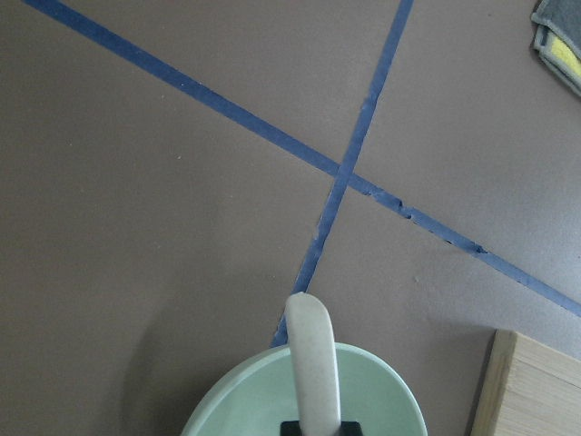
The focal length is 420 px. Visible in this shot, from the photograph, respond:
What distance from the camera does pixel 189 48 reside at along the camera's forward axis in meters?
0.24

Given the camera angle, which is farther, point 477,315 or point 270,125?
point 477,315

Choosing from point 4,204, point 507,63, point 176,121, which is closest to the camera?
point 4,204

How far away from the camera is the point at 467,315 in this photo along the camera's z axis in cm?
31.3

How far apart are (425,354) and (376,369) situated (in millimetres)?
95

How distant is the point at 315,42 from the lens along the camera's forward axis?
10.93 inches

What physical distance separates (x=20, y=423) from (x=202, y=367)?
89mm

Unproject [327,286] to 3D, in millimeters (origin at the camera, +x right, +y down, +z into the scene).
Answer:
(23, 42, 268)

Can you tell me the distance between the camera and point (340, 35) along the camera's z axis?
286 mm

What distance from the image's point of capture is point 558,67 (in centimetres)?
36.7

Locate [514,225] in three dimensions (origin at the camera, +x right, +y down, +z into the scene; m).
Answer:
(0.179, 0.004, 0.338)

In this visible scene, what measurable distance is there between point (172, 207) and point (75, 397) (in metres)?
0.11

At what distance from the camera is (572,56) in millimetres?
367

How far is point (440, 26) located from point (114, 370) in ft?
1.05

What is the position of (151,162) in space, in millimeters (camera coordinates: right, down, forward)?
(-77, -32, 232)

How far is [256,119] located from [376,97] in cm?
9.1

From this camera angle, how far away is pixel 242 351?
0.800 feet

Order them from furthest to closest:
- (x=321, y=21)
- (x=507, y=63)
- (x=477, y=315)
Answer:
1. (x=507, y=63)
2. (x=477, y=315)
3. (x=321, y=21)

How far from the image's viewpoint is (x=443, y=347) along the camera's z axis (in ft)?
0.99

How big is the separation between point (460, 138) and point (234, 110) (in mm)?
177

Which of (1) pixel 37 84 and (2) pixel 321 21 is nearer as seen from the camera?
(1) pixel 37 84

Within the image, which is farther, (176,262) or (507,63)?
(507,63)

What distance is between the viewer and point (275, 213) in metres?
0.26
